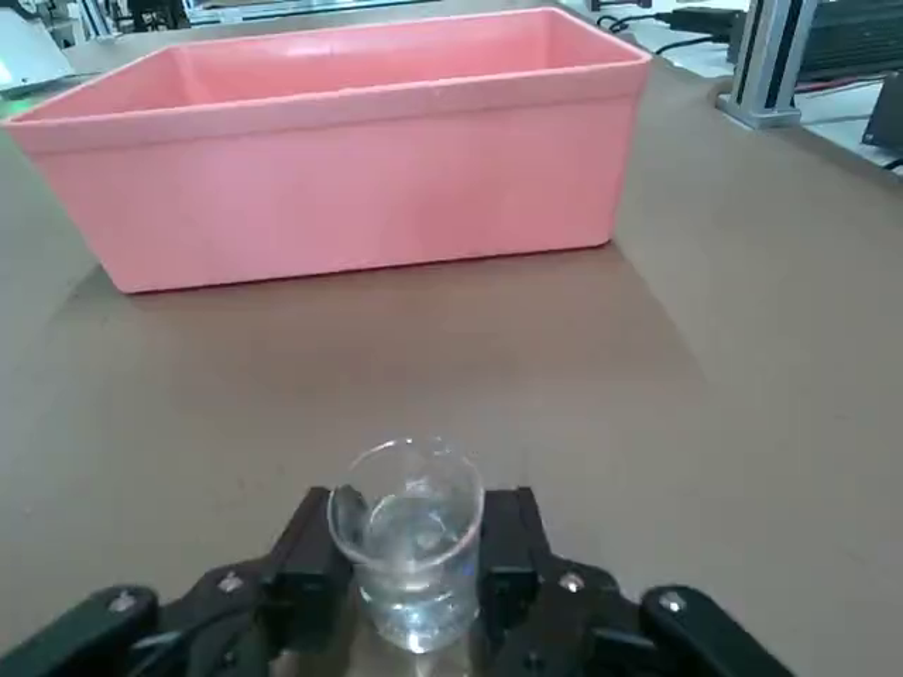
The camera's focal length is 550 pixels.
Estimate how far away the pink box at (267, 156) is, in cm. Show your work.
Physical size ≈ 29.9 cm
Edges: (47, 179), (633, 119)
Size in the image = sqrt((633 - 47)^2 + (179 - 119)^2) = 589 px
Distance = focal length * physical size / size in the image = 550 * 29.9 / 589 = 27.9 cm
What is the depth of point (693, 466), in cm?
19.7
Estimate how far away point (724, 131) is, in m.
0.48
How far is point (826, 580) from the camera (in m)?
0.16
